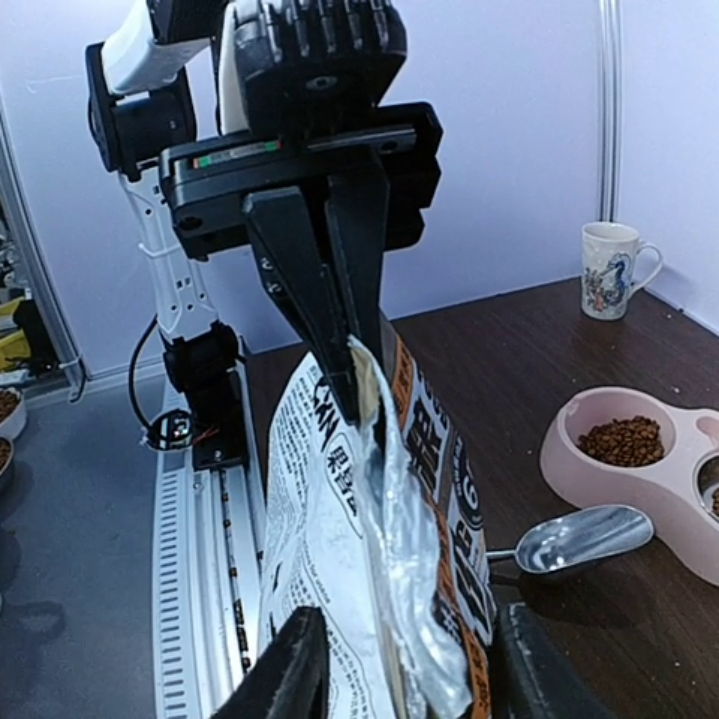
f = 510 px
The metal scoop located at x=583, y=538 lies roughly 13.6 in from the fingertips.
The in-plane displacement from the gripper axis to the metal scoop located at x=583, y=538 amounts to 5.9 in right and 8.1 in down.
